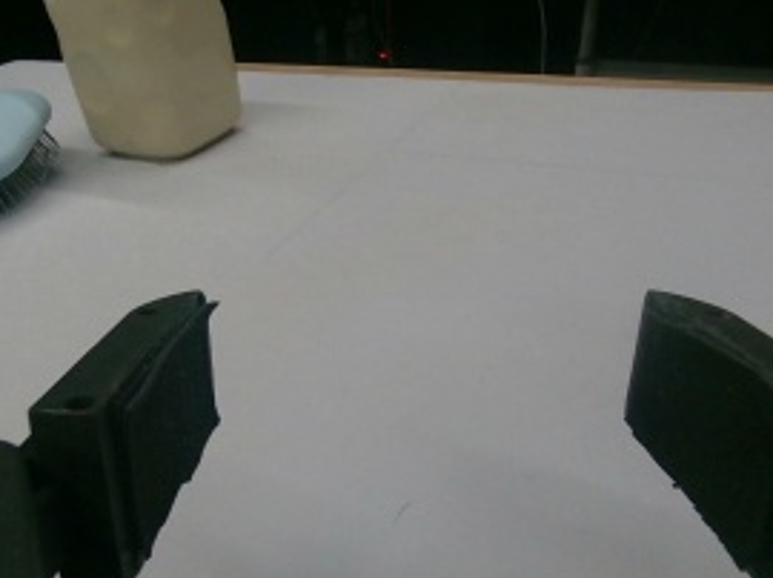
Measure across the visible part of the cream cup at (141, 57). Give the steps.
Physical span ~ 9.6 cm
Endpoints: (70, 74), (229, 38)
Span in pixels = sqrt((229 - 70)**2 + (74 - 38)**2) = 163 px
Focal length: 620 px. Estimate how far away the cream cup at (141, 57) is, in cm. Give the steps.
Distance from the camera = focal length * physical span / span in pixels = 620 * 9.6 / 163 = 36.5 cm
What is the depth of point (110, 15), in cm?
33.1
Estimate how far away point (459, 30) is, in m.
1.763
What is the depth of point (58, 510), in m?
0.067
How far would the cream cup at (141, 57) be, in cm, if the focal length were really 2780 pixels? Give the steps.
Distance from the camera = focal length * physical span / span in pixels = 2780 * 9.6 / 163 = 163.7 cm
